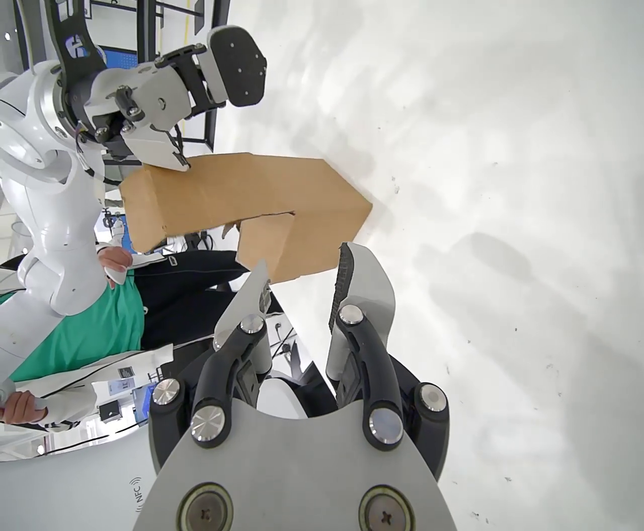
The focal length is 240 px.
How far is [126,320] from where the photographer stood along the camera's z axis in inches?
28.42

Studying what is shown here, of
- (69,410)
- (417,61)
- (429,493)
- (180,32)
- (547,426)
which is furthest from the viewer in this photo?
(180,32)

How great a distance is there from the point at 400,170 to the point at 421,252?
64 millimetres

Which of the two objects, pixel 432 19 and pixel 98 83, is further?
pixel 98 83

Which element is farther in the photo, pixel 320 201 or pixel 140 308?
pixel 140 308

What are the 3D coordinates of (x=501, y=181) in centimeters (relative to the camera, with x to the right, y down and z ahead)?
(11.4, -4.8, 12.5)

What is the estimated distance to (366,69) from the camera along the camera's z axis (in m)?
0.179

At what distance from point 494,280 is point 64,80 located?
351 mm

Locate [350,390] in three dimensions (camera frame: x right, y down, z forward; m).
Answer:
(0.016, 0.039, 0.076)

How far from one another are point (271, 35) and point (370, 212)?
251 millimetres

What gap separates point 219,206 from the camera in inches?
5.90

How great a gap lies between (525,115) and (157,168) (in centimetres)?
21.2

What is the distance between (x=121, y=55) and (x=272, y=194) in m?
4.796

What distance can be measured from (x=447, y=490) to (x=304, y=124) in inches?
14.44

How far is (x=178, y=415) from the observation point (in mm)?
70

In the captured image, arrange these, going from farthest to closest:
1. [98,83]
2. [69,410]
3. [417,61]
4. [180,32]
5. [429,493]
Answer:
[180,32]
[69,410]
[98,83]
[417,61]
[429,493]

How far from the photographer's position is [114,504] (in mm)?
260

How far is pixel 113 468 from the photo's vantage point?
0.957 feet

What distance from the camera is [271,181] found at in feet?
0.584

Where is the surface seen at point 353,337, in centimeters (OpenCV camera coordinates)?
(1.7, 2.3, 7.8)

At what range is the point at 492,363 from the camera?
0.146 metres

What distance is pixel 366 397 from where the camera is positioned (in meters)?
0.064

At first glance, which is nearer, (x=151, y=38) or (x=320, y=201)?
(x=320, y=201)
